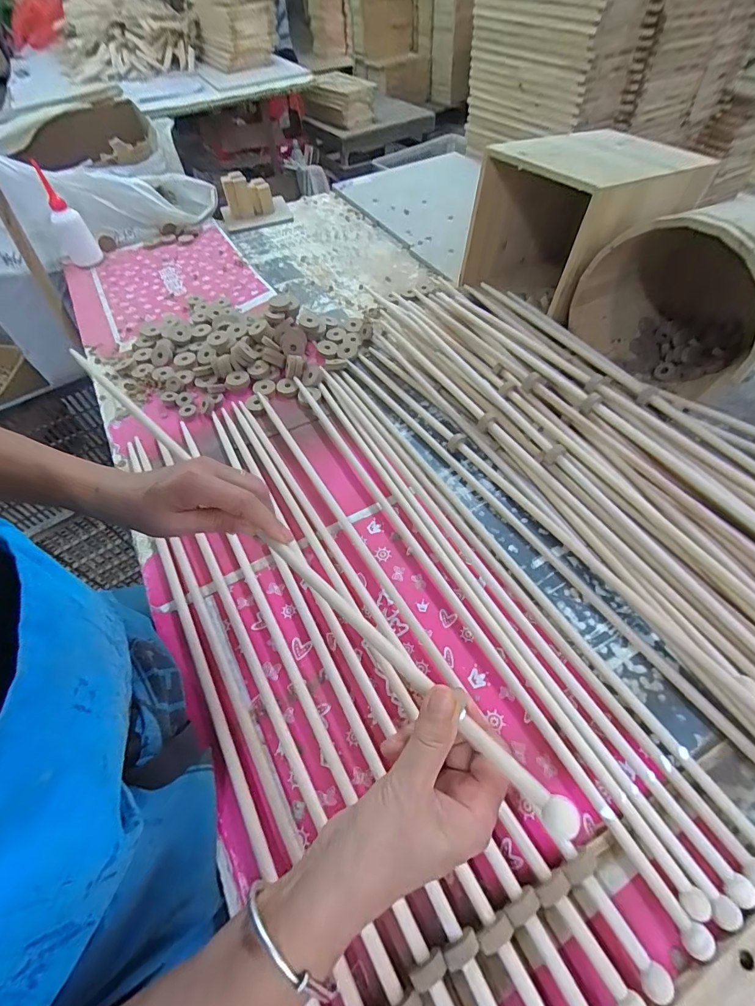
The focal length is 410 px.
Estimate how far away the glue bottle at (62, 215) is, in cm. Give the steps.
Endpoints: (31, 160), (95, 266)
True size ≈ 26.1 cm
Size in the image = √((95 − 31)² + (266 − 160)²) = 124 px
Depth = focal length × true size / size in the image = 410 × 26.1 / 124 = 86.3 cm
